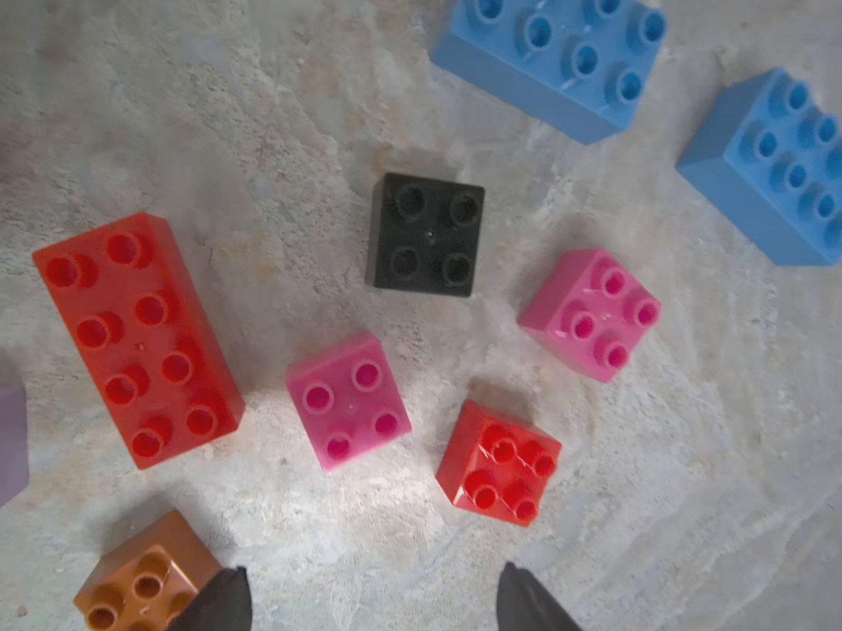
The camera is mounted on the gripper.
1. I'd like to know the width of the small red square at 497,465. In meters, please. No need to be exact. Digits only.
0.04
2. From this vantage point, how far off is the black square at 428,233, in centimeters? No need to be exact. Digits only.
13
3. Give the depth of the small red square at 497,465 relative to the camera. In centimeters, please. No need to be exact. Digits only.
14
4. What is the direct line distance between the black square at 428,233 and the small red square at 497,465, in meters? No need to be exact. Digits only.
0.08
